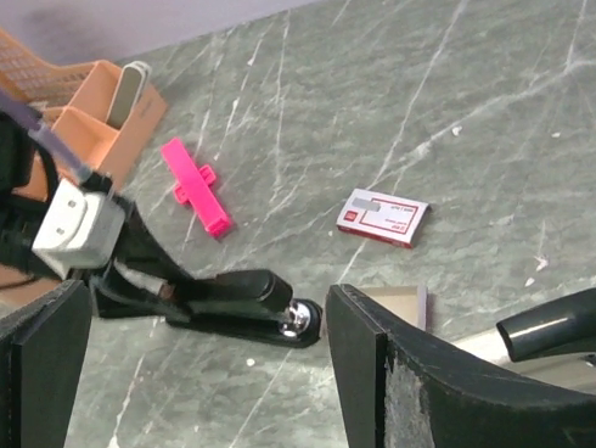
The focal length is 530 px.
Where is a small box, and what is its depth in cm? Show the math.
Pixel: (381, 218)
Opposite edges: (344, 206), (418, 226)
Size in the image = sqrt((418 - 344)**2 + (226 - 206)**2) = 77 px
Physical size ~ 6.6 cm
Distance = focal length * physical size / size in the image = 530 * 6.6 / 77 = 45.4 cm
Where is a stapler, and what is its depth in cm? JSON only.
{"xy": [572, 343], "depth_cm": 27.8}
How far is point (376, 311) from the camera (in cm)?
11.6
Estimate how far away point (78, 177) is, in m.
0.34
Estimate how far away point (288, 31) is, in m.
0.67
